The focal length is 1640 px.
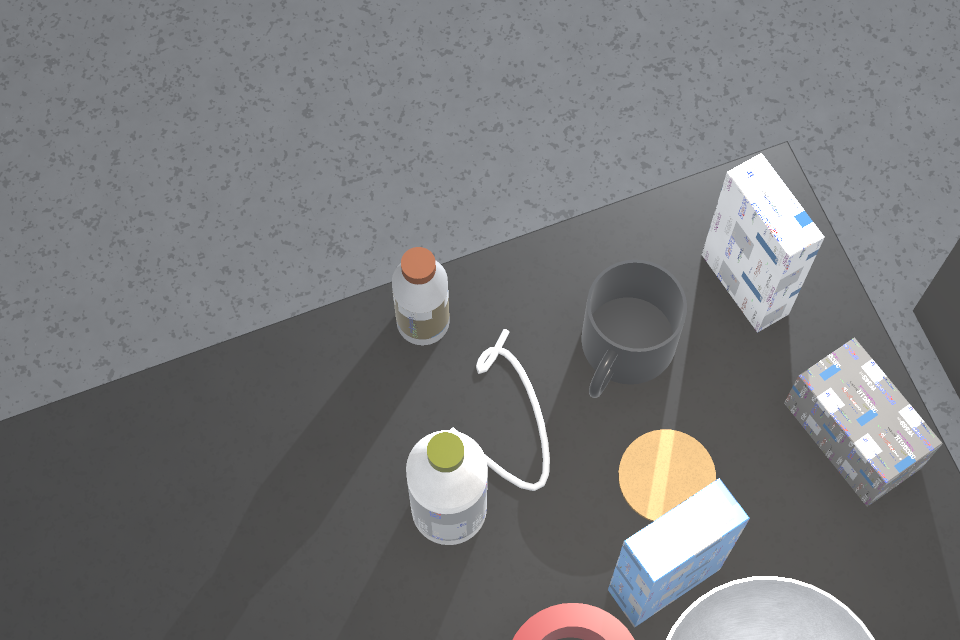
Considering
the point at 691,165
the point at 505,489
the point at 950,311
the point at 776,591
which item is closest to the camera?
the point at 776,591

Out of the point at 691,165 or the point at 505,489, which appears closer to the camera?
the point at 505,489

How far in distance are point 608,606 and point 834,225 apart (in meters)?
1.15

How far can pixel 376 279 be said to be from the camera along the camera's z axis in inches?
94.32

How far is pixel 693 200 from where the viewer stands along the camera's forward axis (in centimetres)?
158.1

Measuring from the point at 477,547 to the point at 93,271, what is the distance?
1.14m

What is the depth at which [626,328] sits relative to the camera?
5.008 ft

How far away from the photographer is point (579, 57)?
2537 millimetres

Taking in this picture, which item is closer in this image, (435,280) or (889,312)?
(435,280)

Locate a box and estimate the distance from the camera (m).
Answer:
(676, 552), 1.274 m

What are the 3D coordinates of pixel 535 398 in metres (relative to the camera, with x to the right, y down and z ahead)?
(0.051, 0.072, 1.498)

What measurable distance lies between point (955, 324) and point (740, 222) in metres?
0.93

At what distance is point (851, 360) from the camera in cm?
143.9

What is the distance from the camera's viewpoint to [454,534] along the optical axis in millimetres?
1420

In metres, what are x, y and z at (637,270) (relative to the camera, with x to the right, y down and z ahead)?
(0.142, -0.045, 1.480)

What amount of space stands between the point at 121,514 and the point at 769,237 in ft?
2.04

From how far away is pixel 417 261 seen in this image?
4.629 ft

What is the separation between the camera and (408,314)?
146.0 centimetres
